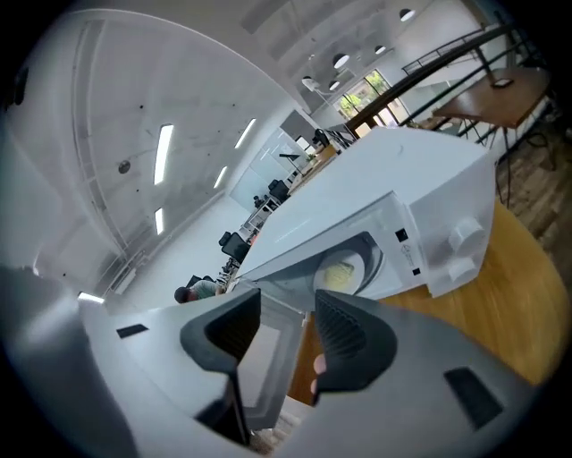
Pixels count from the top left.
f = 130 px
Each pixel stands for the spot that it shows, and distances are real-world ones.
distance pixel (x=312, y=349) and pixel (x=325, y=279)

approx 0.196 metres

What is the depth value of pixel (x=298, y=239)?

0.193 metres or so.

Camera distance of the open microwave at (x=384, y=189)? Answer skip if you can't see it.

It's 0.114 metres away.

